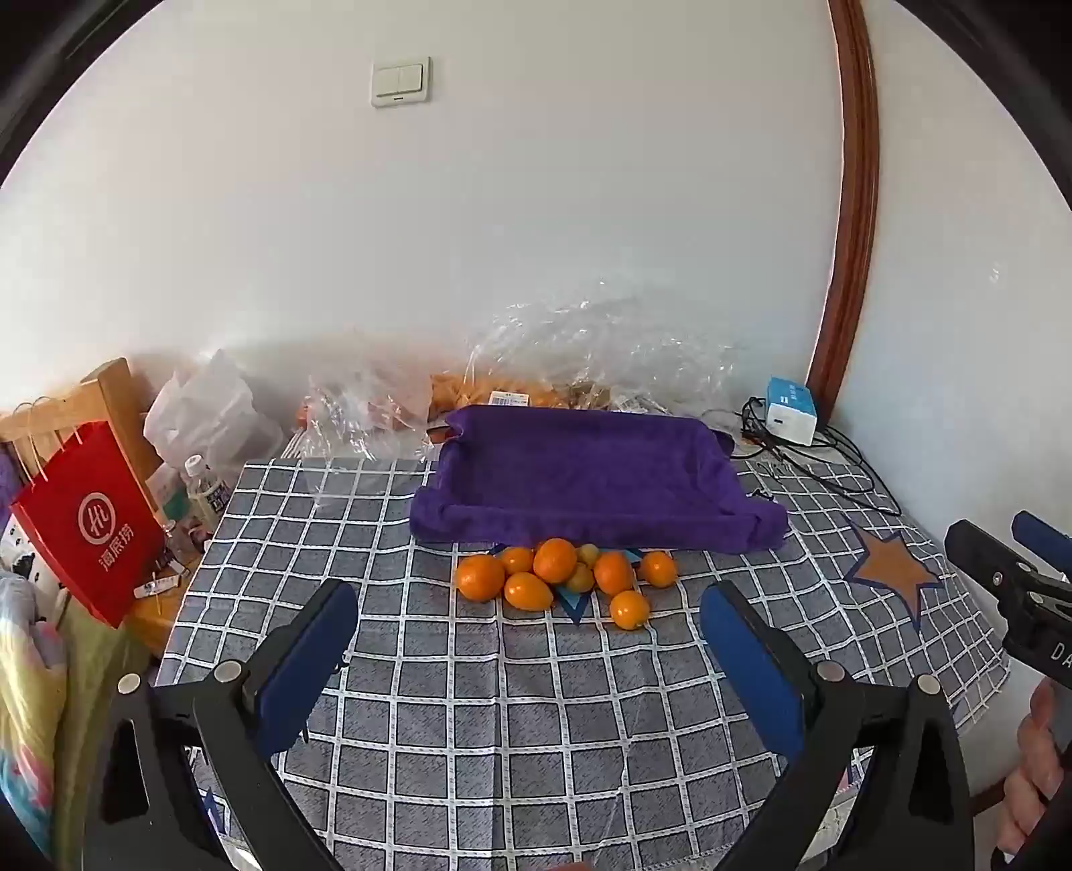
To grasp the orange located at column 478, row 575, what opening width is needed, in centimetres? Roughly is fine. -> about 4 cm
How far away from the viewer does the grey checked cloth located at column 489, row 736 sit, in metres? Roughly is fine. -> about 0.24 m
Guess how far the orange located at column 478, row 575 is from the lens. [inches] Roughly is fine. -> about 13 in
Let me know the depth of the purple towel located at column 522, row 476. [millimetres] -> about 484 mm
